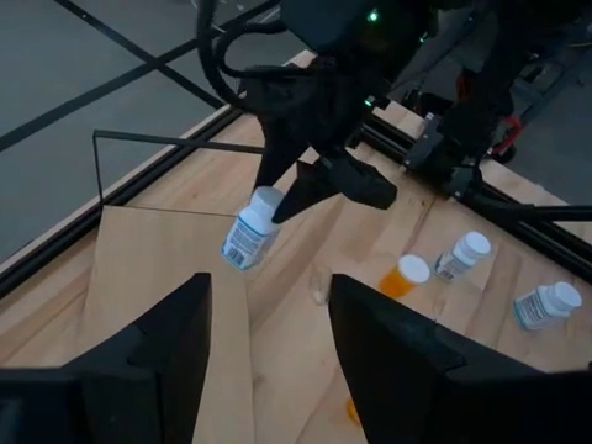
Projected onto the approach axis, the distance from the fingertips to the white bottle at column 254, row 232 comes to 28 cm.
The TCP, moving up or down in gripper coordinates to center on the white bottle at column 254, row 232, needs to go 9 cm down.
